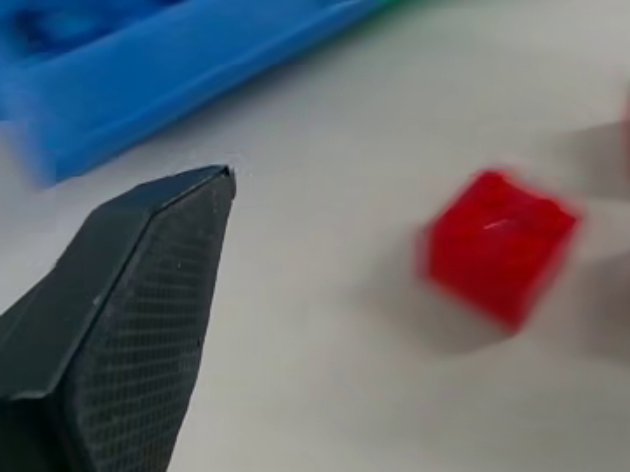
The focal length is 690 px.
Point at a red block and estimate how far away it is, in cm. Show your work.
Pixel: (496, 245)
Edges: (463, 299), (527, 189)
Size in the image = sqrt((527 - 463)^2 + (299 - 189)^2) = 127 px
Physical size ≈ 3.5 cm
Distance from the camera = focal length * physical size / size in the image = 690 * 3.5 / 127 = 19.0 cm
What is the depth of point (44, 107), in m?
0.185
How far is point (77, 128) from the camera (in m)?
0.188
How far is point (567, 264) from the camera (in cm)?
18.7
